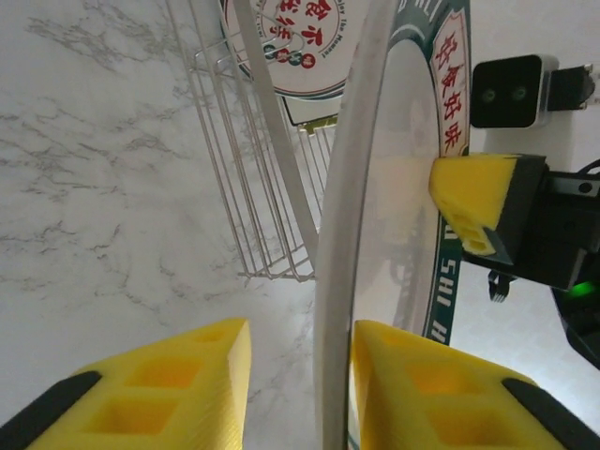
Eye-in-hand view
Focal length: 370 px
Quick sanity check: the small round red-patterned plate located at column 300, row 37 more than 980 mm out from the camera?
No.
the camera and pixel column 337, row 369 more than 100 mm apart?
No.
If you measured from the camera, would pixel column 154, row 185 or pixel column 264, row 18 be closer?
The nearer one is pixel column 154, row 185.
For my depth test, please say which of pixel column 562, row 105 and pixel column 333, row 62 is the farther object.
Pixel column 333, row 62, I'd say.
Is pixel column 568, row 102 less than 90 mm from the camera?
No.
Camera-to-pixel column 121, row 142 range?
The depth is 274 mm.
